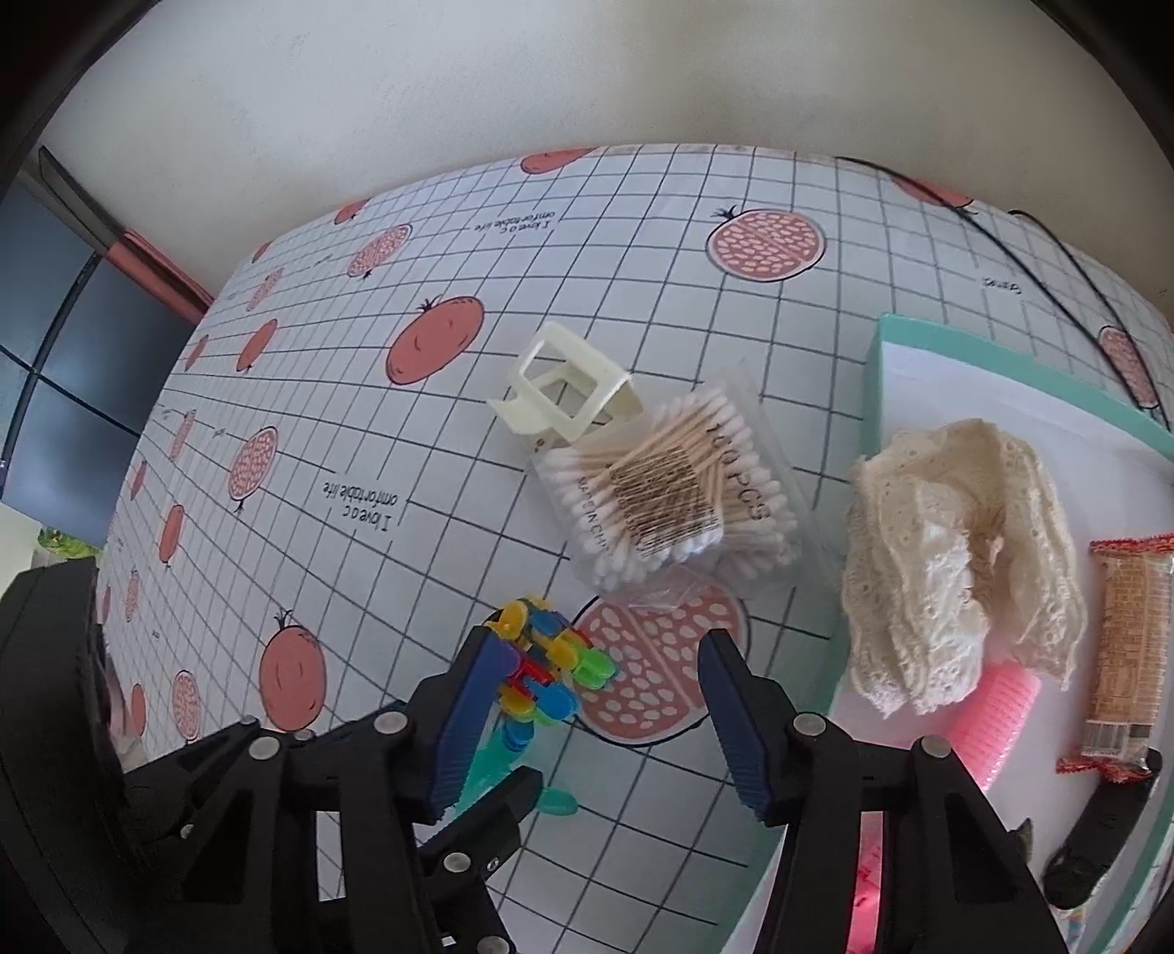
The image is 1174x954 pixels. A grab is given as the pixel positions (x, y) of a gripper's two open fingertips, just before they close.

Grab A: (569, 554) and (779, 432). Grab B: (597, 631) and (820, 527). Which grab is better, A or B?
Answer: A

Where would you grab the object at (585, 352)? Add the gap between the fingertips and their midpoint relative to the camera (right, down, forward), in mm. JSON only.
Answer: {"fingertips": [[542, 521], [735, 393]], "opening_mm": 90, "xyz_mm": [17, -24, 169]}

